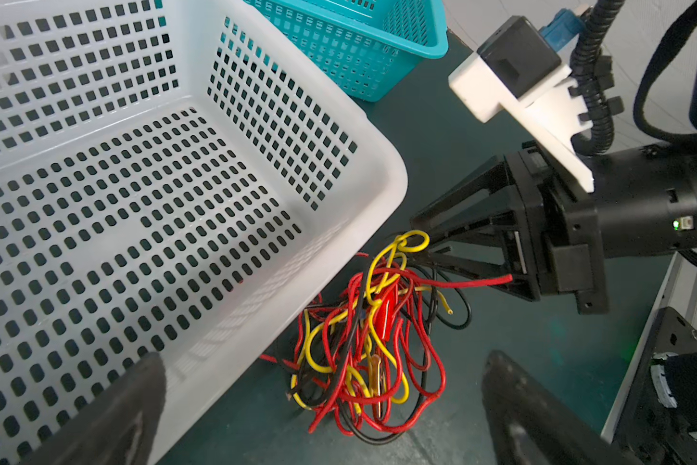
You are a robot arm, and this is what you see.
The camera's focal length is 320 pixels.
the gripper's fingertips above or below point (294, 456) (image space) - above
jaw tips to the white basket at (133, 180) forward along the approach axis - 18.5 cm
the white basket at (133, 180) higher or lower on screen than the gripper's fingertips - higher
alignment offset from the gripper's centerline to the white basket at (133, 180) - 15.9 cm to the left; 2.9 cm down
